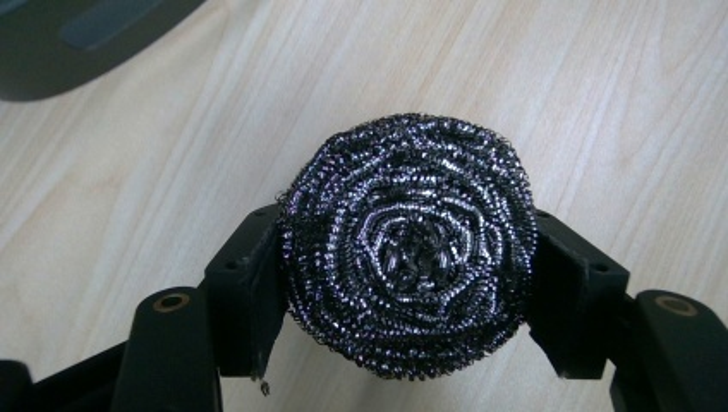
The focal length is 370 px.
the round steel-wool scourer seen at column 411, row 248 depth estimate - 2.6 inches
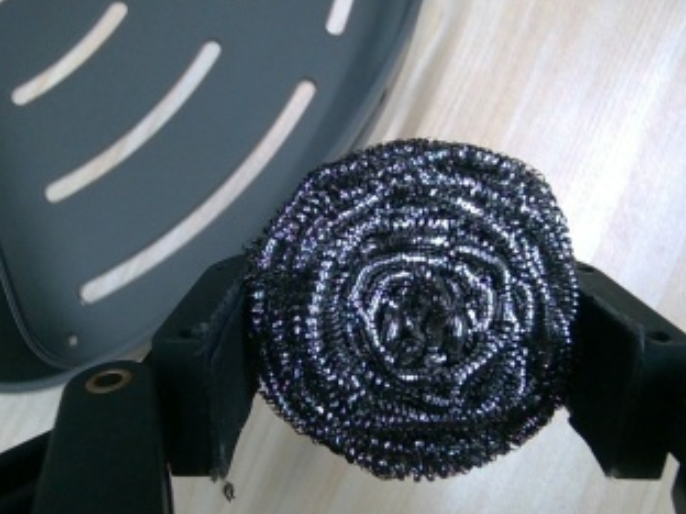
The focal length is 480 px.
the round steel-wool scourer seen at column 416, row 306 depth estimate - 2.5 inches
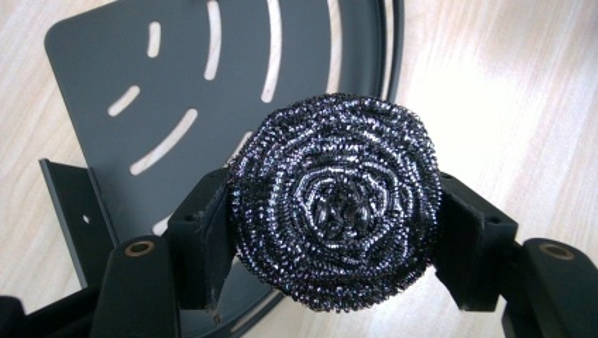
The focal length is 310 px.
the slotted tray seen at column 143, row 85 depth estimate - 7.8 inches
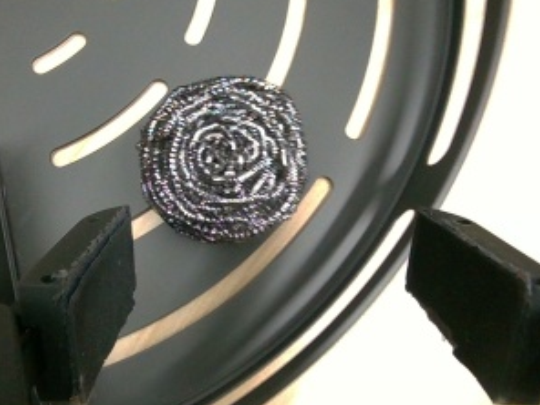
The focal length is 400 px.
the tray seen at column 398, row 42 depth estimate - 7.3 inches
